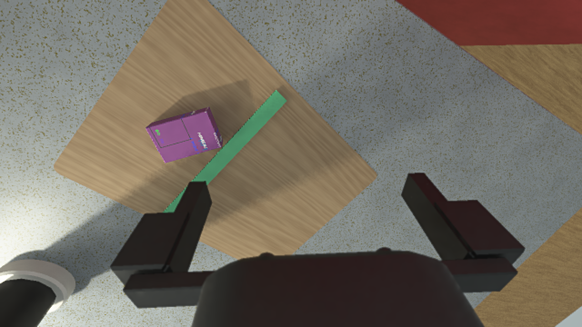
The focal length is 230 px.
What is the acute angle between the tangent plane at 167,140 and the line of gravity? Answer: 90 deg
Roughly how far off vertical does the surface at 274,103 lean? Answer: 89 deg
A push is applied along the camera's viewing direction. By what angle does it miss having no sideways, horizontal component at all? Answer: 29 deg
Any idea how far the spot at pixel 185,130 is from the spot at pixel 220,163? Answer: 2.4 inches
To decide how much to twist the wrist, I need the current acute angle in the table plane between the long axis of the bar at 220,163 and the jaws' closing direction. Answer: 43 deg
